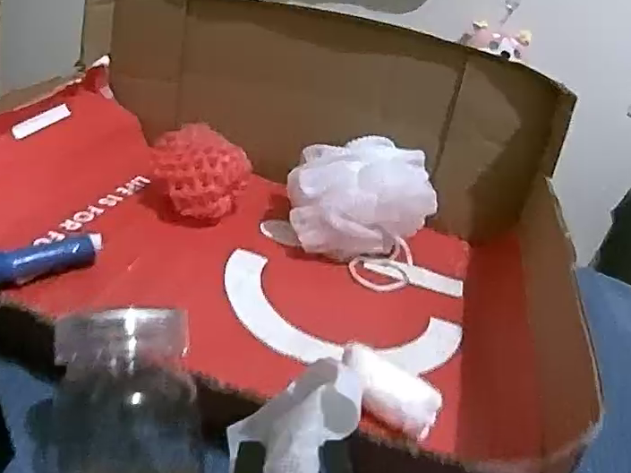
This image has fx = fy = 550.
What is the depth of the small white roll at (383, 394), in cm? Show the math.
Physical span ~ 2.2 cm
Endpoints: (372, 414), (399, 367)
Span in pixels = sqrt((399 - 372)**2 + (414 - 367)**2) = 54 px
Depth = focal length * physical span / span in pixels = 550 * 2.2 / 54 = 22.4 cm
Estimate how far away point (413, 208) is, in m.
0.31
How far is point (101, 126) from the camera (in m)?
0.40
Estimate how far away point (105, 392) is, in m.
0.14
